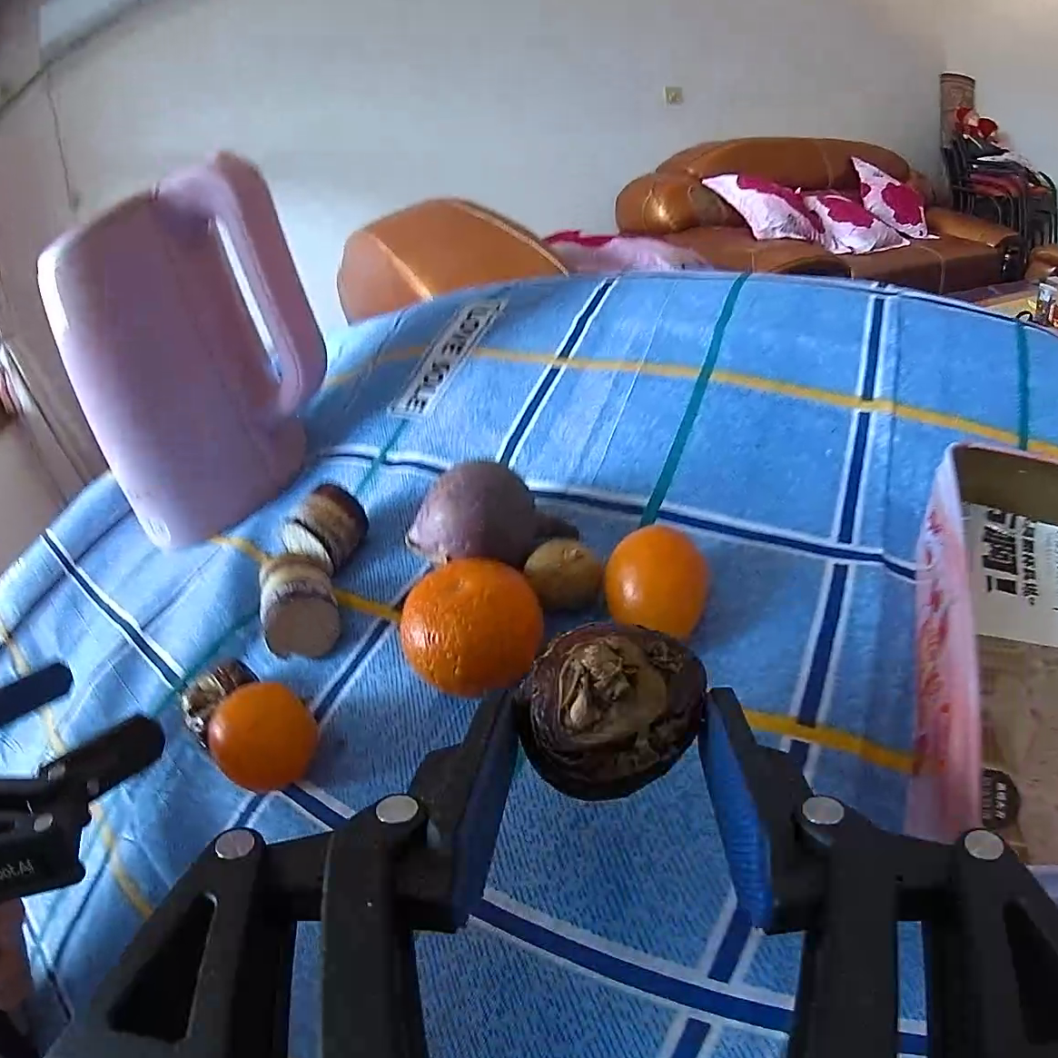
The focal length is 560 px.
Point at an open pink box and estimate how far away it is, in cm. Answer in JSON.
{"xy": [944, 660], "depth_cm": 12.6}
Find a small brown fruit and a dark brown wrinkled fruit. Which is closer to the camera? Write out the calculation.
Small brown fruit: at (564, 574), depth: about 19.1 cm
Dark brown wrinkled fruit: at (614, 719), depth: about 10.5 cm
Comparison: 10.5 < 19.1
Answer: dark brown wrinkled fruit
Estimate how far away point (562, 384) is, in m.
0.272
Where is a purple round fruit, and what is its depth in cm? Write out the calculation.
Pixel: (476, 515)
Opposite edges: (433, 485), (524, 565)
Span in the image = sqrt((524 - 433)^2 + (565 - 485)^2) = 121 px
Actual span: about 4.4 cm
Depth = focal length * actual span / span in the image = 560 * 4.4 / 121 = 20.4 cm
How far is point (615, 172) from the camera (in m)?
2.007
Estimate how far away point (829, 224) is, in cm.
182.0
